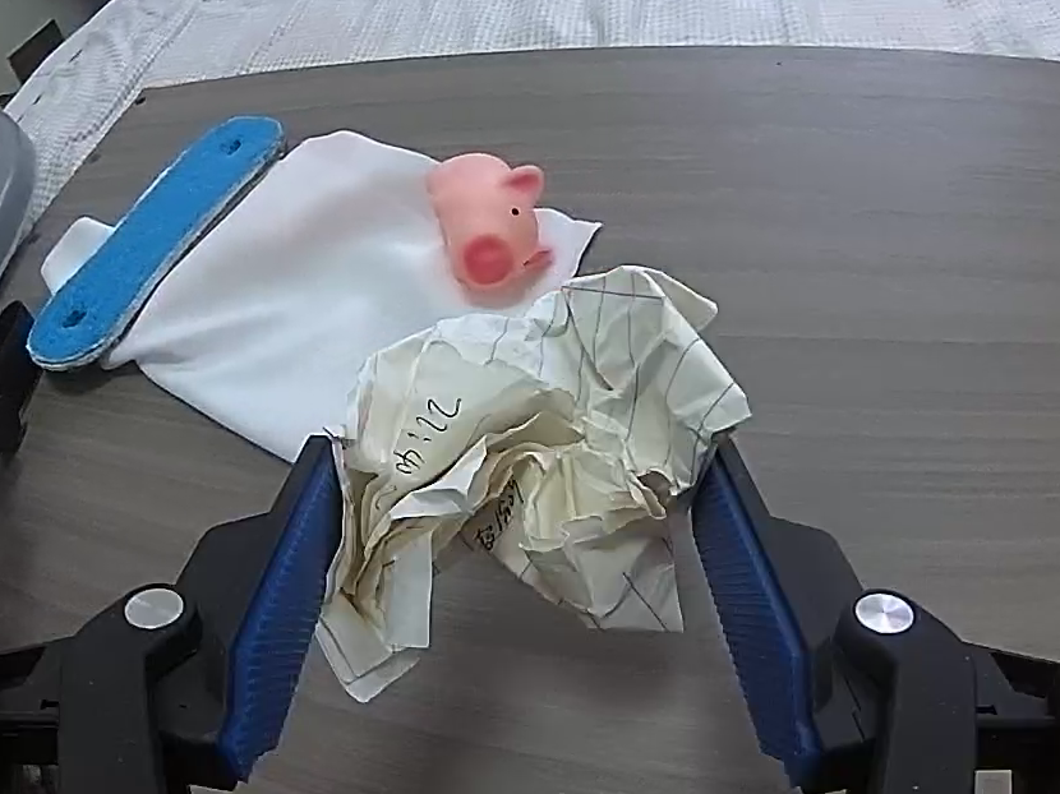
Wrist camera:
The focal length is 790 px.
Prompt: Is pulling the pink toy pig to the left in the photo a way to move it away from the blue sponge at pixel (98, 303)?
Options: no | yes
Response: no

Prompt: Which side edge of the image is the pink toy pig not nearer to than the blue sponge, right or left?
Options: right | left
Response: left

